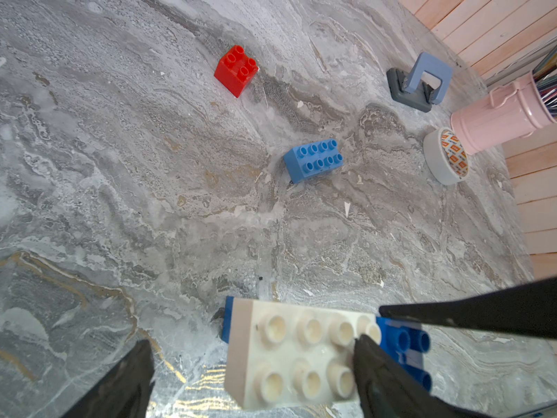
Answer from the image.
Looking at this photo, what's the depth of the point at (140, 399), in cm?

7.7cm.

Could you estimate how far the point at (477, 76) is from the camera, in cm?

68.5cm.

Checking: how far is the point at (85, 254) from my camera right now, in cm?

14.4cm.

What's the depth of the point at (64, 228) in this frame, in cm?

14.1cm.

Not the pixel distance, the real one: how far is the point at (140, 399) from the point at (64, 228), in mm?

124mm.

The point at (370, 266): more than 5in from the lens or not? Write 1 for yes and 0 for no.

1

